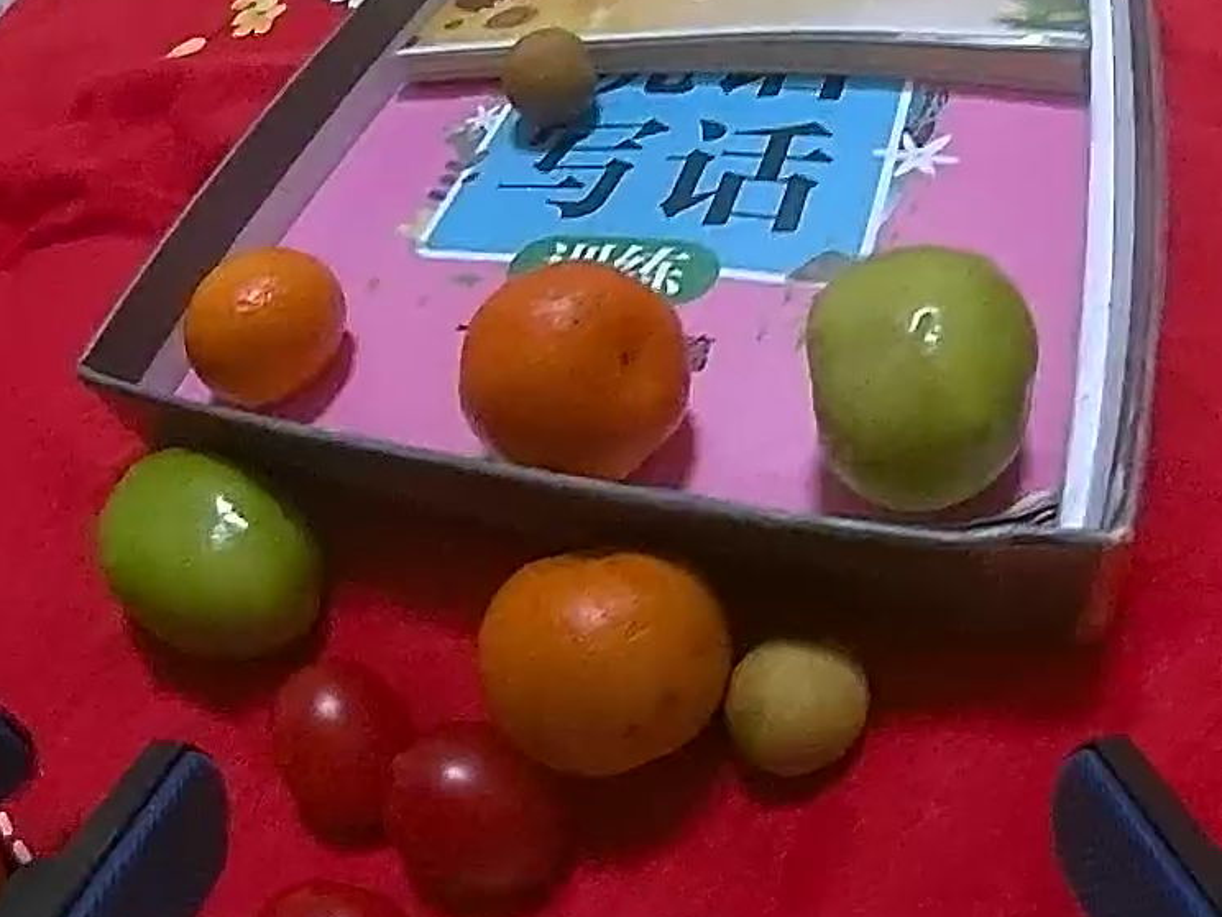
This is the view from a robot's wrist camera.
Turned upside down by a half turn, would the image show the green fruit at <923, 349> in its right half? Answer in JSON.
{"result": "no"}
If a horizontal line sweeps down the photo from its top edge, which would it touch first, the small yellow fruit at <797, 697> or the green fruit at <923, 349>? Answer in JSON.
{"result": "the green fruit"}
